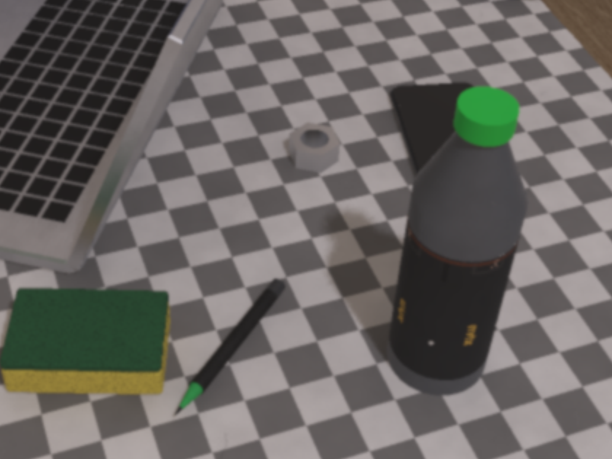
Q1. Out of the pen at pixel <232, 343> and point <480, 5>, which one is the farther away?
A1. My answer is point <480, 5>.

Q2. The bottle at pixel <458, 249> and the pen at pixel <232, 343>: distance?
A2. It comes to 16 cm.

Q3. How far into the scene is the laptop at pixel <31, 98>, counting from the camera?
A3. Its depth is about 79 cm.

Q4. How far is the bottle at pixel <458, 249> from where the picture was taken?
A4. Looks like 54 cm.

